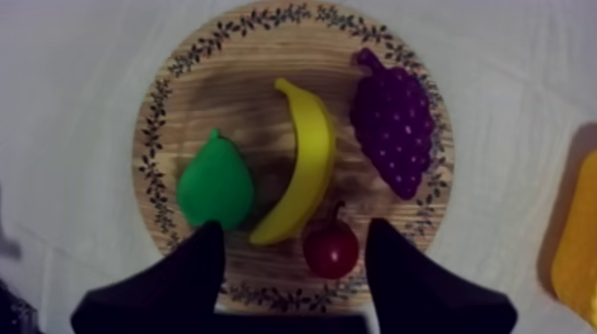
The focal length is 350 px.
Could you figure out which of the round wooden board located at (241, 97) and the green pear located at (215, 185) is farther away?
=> round wooden board
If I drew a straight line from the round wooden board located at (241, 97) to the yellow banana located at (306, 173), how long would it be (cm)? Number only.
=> 9.9
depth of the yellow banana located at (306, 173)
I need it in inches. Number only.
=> 11.1
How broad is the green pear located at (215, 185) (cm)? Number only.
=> 6.4
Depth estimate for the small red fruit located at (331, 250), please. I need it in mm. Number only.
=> 273
